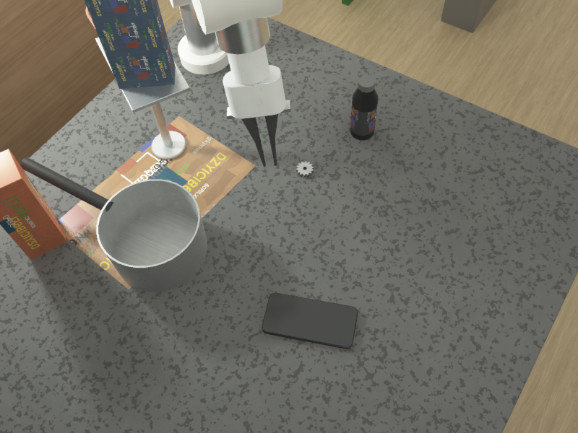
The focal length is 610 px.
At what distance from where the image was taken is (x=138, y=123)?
48.51 inches

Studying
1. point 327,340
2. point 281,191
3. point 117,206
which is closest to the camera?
point 327,340

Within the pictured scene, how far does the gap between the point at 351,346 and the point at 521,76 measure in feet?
5.489

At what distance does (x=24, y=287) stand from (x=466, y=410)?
0.753 metres

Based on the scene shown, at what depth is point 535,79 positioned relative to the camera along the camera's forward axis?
88.49 inches

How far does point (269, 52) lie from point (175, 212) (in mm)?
444

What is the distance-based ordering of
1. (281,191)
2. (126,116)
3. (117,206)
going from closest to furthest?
(117,206), (281,191), (126,116)

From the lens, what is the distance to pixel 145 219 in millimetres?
1104

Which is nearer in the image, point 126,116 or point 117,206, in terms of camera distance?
point 117,206

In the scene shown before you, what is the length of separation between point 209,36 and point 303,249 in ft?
1.641

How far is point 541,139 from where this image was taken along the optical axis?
3.832ft

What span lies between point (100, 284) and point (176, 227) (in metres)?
0.163

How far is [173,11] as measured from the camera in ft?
8.309

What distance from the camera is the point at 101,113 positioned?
125.1 centimetres

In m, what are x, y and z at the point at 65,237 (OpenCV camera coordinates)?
(-0.403, 0.038, 1.094)

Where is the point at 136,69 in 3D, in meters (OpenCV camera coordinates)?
(-0.236, -0.228, 0.942)

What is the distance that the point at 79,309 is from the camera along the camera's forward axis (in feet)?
3.348

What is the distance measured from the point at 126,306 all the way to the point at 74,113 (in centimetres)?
72.1

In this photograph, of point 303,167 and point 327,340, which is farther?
point 303,167

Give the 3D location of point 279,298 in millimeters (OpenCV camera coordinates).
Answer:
(-15, 136, 1007)

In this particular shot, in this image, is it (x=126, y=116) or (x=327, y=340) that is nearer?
(x=327, y=340)

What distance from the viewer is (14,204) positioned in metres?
0.956

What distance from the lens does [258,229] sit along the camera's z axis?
1088 millimetres
